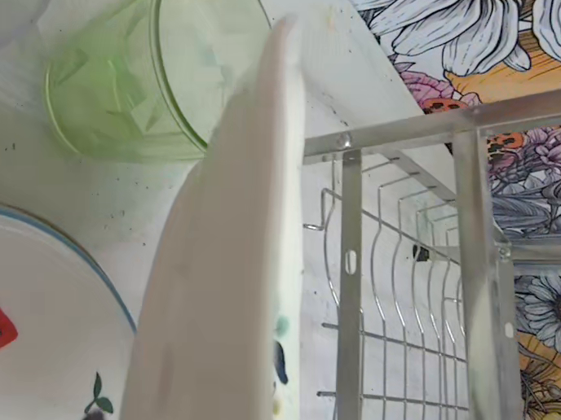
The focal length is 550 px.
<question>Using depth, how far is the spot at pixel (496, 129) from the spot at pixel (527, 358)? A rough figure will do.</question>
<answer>around 76 centimetres</answer>
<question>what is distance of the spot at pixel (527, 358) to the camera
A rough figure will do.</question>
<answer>around 97 centimetres</answer>
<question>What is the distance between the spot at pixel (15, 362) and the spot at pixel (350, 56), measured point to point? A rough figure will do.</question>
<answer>around 42 centimetres</answer>
